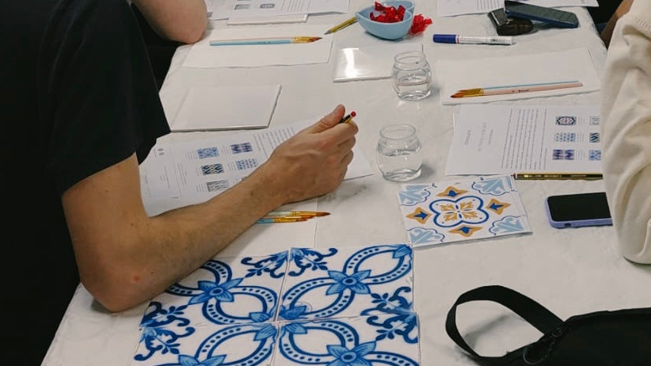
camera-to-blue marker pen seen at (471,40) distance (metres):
2.33
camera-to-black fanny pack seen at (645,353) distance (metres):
1.60
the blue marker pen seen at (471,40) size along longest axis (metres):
0.12
